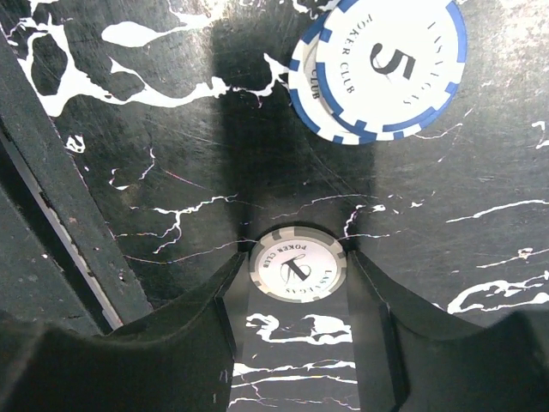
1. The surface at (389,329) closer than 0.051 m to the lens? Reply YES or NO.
NO
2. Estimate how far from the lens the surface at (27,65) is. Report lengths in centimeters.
11.5 cm or so.
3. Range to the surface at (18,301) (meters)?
Its depth is about 0.180 m.
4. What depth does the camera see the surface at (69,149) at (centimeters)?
12.9 cm.
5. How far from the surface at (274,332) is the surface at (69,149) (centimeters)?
It comes to 11.7 cm.
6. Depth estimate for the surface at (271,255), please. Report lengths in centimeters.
Roughly 14.5 cm.
